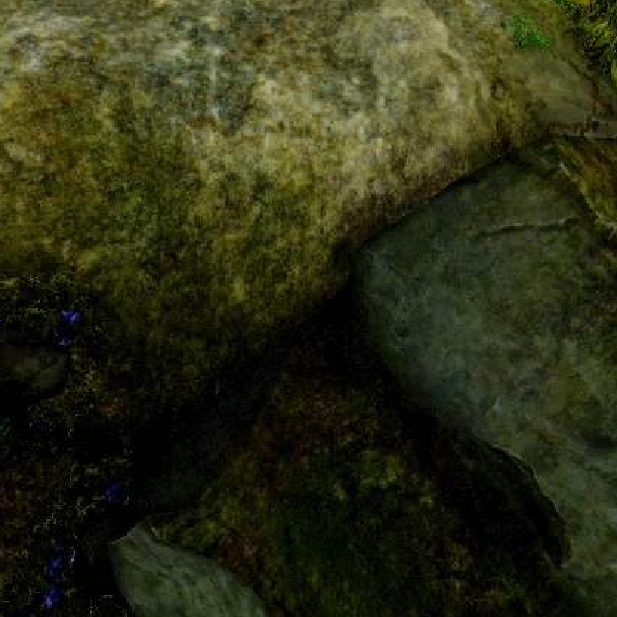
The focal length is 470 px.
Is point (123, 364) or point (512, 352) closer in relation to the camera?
point (512, 352)

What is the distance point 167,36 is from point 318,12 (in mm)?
1530

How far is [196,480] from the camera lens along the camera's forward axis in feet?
12.2

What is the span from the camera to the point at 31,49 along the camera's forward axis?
380cm

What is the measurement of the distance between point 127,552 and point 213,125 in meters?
3.51

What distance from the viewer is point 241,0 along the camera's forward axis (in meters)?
4.46

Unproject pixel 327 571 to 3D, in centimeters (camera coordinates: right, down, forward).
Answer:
(11, 170, 337)

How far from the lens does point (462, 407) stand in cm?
384

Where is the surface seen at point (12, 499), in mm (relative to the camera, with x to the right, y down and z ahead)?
(-2099, 1319, 3446)

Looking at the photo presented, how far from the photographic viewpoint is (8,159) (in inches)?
137

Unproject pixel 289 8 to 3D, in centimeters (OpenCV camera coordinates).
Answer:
(-20, -308, 449)

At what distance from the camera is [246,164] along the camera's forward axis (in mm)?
4184

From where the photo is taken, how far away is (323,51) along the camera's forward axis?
4.37 meters

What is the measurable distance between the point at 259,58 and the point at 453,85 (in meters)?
1.88

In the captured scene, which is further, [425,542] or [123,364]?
[123,364]

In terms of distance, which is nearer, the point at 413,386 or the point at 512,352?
the point at 512,352

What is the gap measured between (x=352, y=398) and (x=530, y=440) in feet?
4.37

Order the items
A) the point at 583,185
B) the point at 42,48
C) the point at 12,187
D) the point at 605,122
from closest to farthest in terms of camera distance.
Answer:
1. the point at 583,185
2. the point at 12,187
3. the point at 42,48
4. the point at 605,122

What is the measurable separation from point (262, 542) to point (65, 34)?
4.51m

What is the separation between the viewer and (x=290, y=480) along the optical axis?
366 cm

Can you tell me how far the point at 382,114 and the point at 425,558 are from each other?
3631 millimetres

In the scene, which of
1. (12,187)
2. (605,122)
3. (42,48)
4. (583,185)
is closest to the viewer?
(583,185)

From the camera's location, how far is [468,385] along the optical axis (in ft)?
12.4
